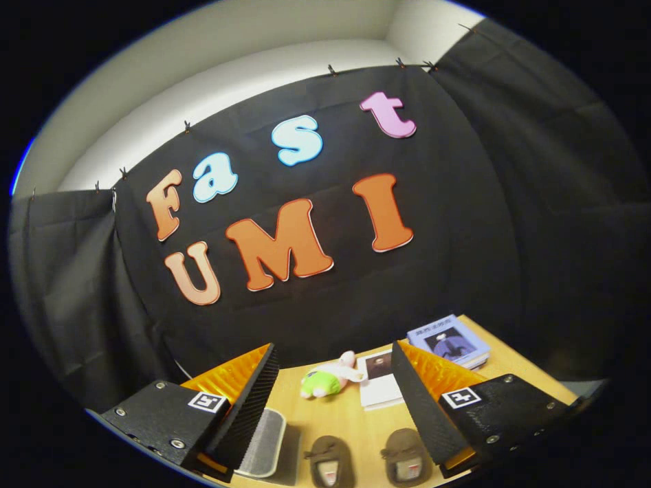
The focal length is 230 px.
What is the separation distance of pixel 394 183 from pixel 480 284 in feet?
1.919

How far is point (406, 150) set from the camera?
770 mm

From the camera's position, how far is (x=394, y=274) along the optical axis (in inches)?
31.33

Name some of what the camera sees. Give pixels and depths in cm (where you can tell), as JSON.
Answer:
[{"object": "square black-and-white coded marker", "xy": [208, 401], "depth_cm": 6.1}, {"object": "table", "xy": [341, 416], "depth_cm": 42.4}, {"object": "blue book", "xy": [448, 342], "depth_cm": 47.1}, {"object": "shoes", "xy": [328, 463]}]

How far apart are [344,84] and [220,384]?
1.153 meters

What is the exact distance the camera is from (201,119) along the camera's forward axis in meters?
0.905

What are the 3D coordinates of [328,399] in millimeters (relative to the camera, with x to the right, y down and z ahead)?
(3, 526, 514)

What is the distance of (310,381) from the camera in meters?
0.505

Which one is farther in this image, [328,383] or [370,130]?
[370,130]

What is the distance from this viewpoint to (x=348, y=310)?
0.816 m

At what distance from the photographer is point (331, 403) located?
491 millimetres

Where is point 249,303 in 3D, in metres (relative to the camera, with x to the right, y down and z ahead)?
(-0.313, 0.275, 0.855)

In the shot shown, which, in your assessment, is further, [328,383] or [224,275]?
[224,275]

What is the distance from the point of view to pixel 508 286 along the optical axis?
28.83 inches

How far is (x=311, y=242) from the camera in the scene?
31.98 inches

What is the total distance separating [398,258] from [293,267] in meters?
0.387

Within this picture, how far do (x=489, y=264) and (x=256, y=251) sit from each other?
0.941 m
